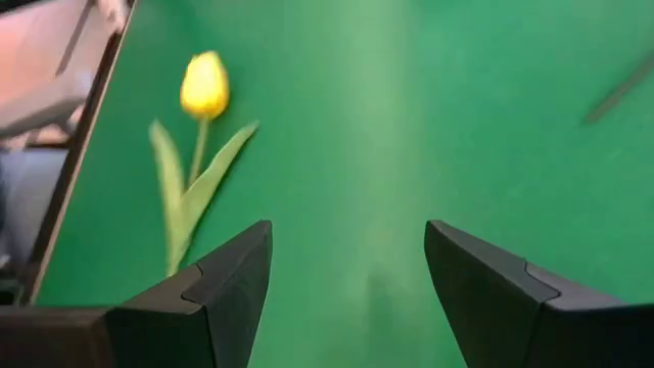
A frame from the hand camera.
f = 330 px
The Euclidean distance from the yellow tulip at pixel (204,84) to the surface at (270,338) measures 19 cm.
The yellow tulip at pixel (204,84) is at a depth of 26 cm.
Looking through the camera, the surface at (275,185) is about 24 cm away.
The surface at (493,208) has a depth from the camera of 19 cm.
